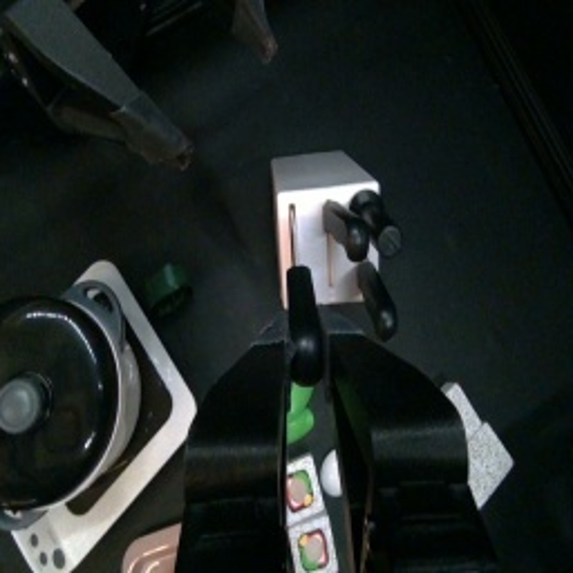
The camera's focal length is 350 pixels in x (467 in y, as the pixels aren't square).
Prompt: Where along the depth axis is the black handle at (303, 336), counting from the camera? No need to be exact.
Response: It's roughly 12 cm from the lens.

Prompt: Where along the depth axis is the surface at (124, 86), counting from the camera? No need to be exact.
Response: It's roughly 16 cm from the lens.

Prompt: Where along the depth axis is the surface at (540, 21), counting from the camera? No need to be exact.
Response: It's roughly 37 cm from the lens.

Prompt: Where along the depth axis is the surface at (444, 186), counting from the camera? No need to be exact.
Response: It's roughly 39 cm from the lens.

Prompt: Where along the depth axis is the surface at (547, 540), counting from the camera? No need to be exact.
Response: It's roughly 32 cm from the lens.

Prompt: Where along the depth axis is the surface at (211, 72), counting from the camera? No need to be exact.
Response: It's roughly 41 cm from the lens.

